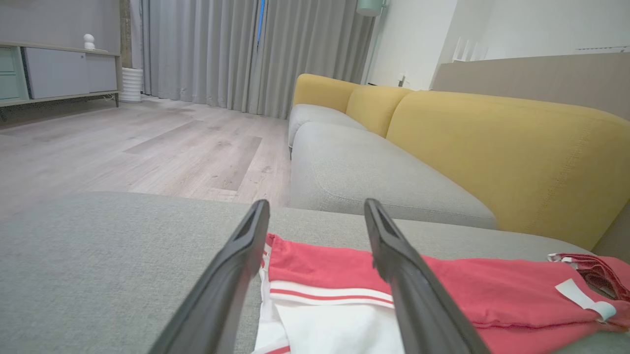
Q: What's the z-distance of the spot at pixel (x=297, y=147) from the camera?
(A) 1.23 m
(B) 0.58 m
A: A
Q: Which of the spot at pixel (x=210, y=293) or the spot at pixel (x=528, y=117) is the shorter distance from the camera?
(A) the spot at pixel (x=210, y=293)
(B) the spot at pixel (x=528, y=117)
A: A
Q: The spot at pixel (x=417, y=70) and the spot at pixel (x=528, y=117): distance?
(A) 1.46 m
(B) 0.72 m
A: A
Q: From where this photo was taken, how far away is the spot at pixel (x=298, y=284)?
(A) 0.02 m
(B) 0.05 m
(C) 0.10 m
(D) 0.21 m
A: D
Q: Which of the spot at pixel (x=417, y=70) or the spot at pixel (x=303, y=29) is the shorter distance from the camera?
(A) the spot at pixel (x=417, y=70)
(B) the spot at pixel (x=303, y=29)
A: A
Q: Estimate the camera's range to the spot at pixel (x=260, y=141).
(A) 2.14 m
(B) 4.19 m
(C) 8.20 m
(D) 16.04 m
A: A
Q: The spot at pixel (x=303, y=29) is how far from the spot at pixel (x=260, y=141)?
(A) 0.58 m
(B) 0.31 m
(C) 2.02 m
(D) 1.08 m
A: C
